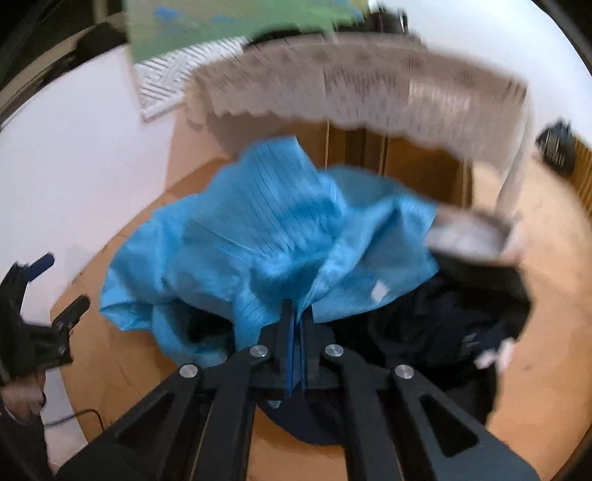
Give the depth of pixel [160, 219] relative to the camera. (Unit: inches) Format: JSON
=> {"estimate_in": 10.2}
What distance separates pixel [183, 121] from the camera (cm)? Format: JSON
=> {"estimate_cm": 48.7}
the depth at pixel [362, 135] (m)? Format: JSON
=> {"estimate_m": 0.644}
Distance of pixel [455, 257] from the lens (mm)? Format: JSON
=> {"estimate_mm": 179}
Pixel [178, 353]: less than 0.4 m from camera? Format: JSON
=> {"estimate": true}
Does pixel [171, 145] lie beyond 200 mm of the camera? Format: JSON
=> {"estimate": true}
